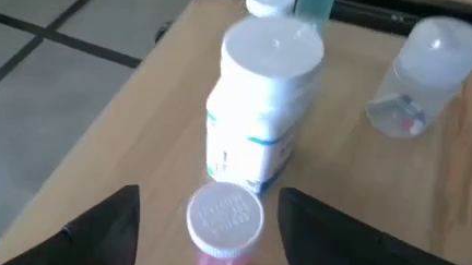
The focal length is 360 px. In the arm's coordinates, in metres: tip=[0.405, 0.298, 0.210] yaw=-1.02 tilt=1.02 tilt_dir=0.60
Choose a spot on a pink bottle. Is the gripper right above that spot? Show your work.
Pink bottle: pixel (221, 238)
Where the gripper would land: (217, 221)
Gap right in the image ≈ 0.001 m
Gap up in the image ≈ -0.006 m
Image right, in the arm's axes = (cos(yaw), sin(yaw)) = (cos(-1.02), sin(-1.02)) = (0.523, -0.852)
Image up, in the arm's axes = (-sin(yaw), cos(yaw)) = (0.852, 0.523)
Move = gap right * image right + gap up * image up = 0.001 * (0.523, -0.852) + (-0.006) * (0.852, 0.523) = (-0.005, -0.004) m
Goal = tip + move = (0.405, 0.298) + (-0.005, -0.004) = (0.400, 0.294) m
Distance to move = sqrt((-0.005)^2 + (-0.004)^2) = 0.006 m
Lined up (within 0.02 m)? 0.006 < 0.02, so yes
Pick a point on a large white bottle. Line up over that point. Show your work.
Large white bottle: pixel (261, 107)
Where the gripper would land: (217, 221)
Gap right in the image ≈ 0.020 m
Gap up in the image ≈ 0.043 m
Image right, in the arm's axes = (cos(yaw), sin(yaw)) = (cos(-1.02), sin(-1.02)) = (0.523, -0.852)
Image up, in the arm's axes = (-sin(yaw), cos(yaw)) = (0.852, 0.523)
Move = gap right * image right + gap up * image up = 0.020 * (0.523, -0.852) + 0.043 * (0.852, 0.523) = (0.047, 0.005) m
Goal = tip + move = (0.405, 0.298) + (0.047, 0.005) = (0.452, 0.303) m
Distance to move = sqrt(0.047^2 + 0.005^2) = 0.047 m
Lined up before moving (within 0.02 m)? 0.047 >= 0.02, so no
